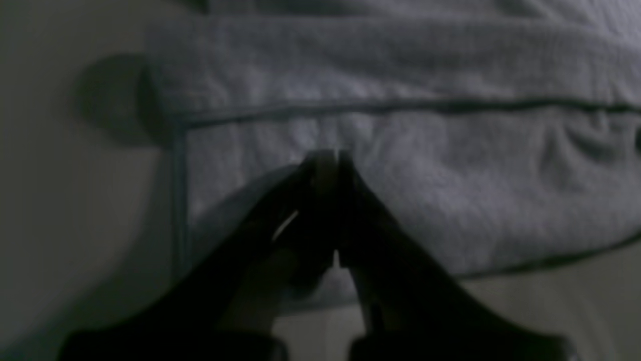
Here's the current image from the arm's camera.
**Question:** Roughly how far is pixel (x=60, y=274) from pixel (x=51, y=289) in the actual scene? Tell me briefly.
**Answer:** Taking depth into account, pixel (x=60, y=274) and pixel (x=51, y=289) are 0.6 centimeters apart.

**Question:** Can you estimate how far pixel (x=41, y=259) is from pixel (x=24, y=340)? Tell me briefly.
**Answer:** Measured point to point, pixel (x=24, y=340) and pixel (x=41, y=259) are 3.0 centimeters apart.

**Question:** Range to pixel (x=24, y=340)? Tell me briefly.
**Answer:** Pixel (x=24, y=340) is at a depth of 10.0 centimeters.

